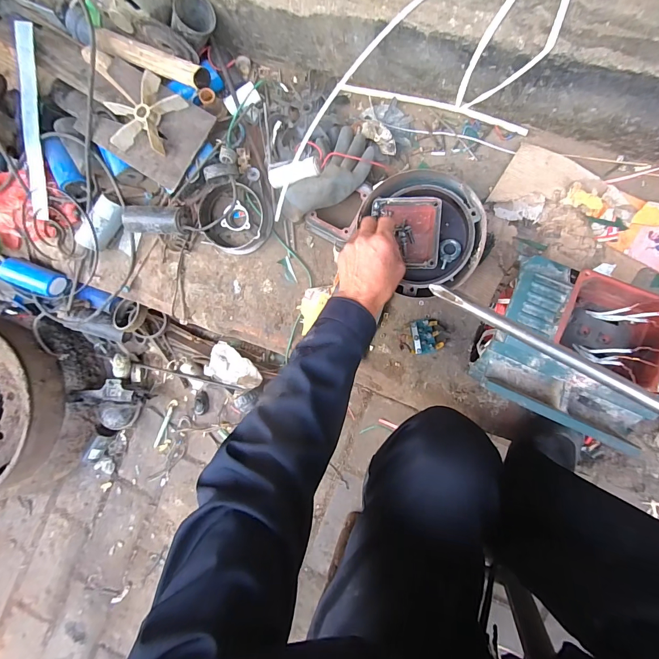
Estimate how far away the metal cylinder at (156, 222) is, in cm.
63.8
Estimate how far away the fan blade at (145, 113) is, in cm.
59.6
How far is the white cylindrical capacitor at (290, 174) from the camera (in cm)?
60.9
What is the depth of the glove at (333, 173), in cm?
58.4
